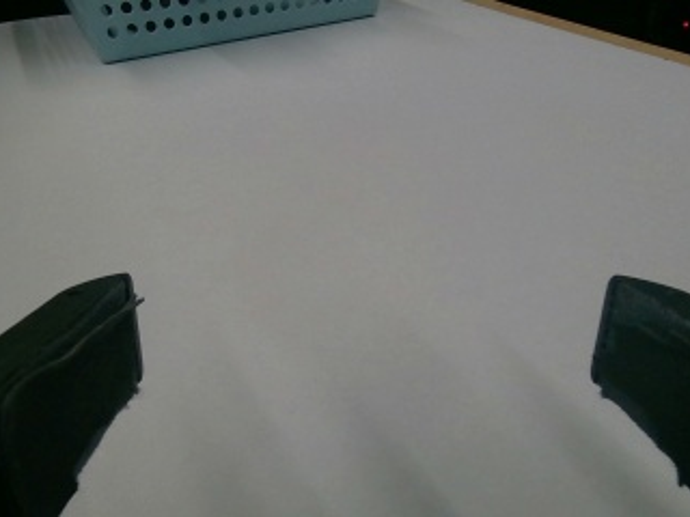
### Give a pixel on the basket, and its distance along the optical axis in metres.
x=214, y=22, 0.388 m

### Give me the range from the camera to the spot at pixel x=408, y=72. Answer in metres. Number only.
0.360

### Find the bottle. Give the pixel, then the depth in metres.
no bottle visible

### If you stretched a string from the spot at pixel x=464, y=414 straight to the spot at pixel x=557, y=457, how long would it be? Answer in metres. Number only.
0.027

